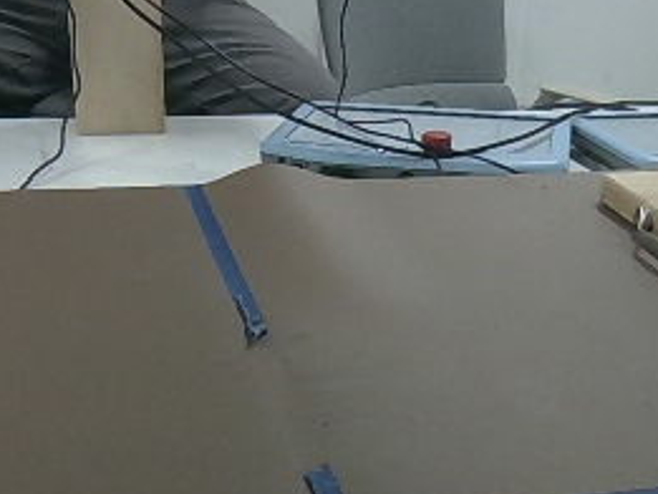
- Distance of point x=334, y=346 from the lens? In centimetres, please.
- 49.0 centimetres
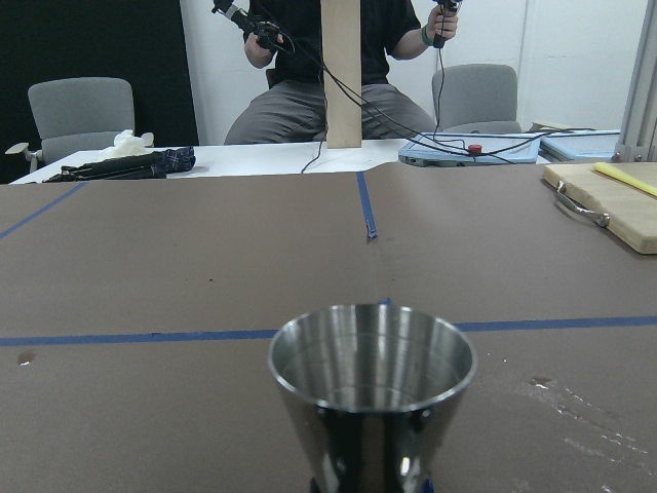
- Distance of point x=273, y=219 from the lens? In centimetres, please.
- 54.0 centimetres
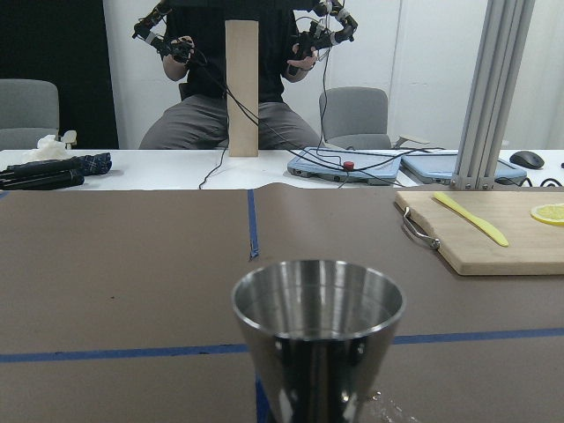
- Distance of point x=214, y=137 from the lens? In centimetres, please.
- 151.1 centimetres
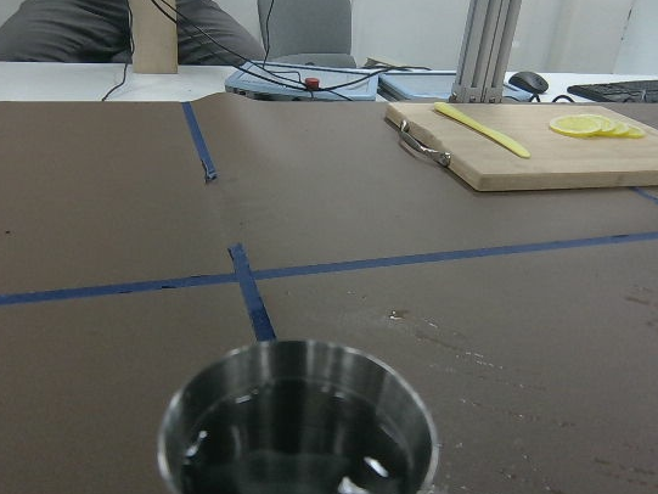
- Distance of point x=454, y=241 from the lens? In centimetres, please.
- 42.6 centimetres
